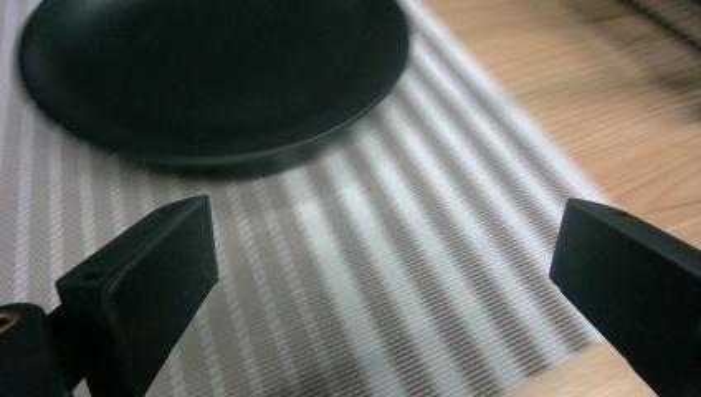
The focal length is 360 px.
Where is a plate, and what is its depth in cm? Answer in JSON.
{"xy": [215, 75], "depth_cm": 20.8}
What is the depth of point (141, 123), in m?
0.178
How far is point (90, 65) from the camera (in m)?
0.197
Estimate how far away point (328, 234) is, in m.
0.165
